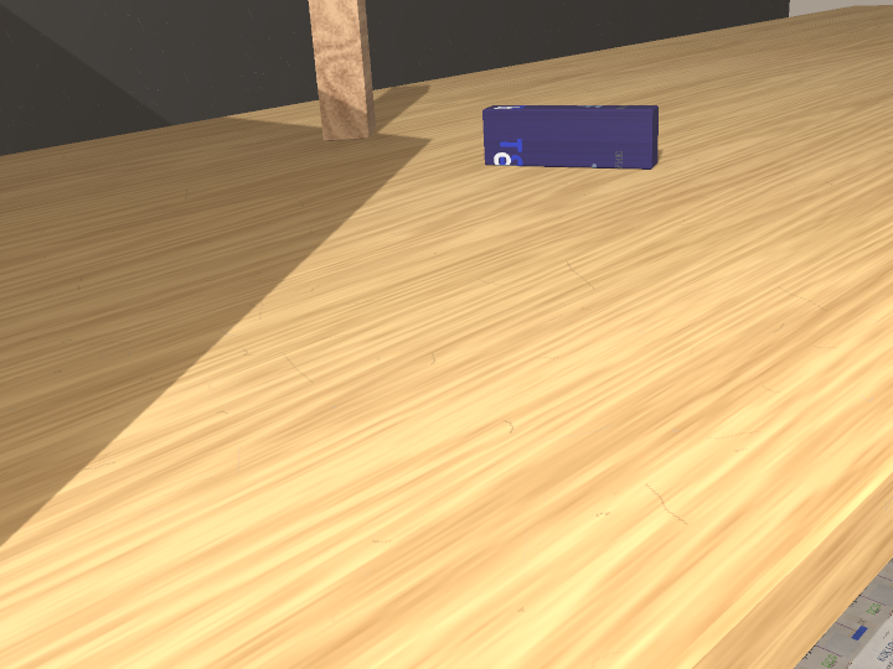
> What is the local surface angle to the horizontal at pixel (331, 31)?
~90°
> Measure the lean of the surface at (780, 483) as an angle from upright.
~90°
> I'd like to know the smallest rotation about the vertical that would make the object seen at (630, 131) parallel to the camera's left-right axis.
~24°
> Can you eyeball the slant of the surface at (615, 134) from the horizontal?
~90°
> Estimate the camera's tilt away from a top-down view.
~69°
